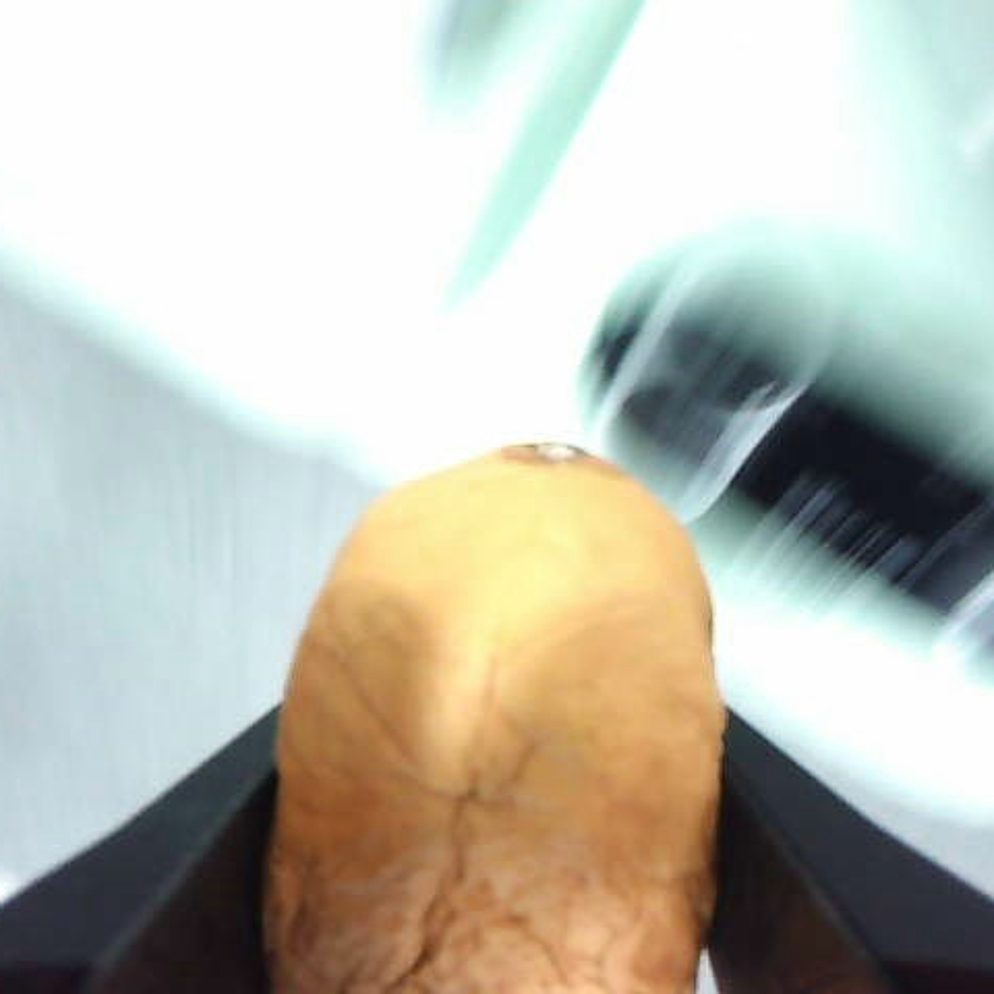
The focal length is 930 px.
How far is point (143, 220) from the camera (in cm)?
18.1
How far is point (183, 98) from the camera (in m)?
0.170
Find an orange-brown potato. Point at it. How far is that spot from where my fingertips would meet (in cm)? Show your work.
Where the fingertips would meet: at (492, 718), depth: about 12.3 cm
Orange-brown potato: at (502, 723), depth: about 8.2 cm
Forward = object depth - fingertip depth = 8.2 - 12.3 = -4.1 cm
Right of the fingertips: about 0.1 cm
Down from the fingertips: about -1.0 cm
Straight-line distance = sqrt(forward^2 + right^2 + down^2) = sqrt((-4.1)^2 + 0.1^2 + (-1.0)^2) = 4.2 cm
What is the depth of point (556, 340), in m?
0.202
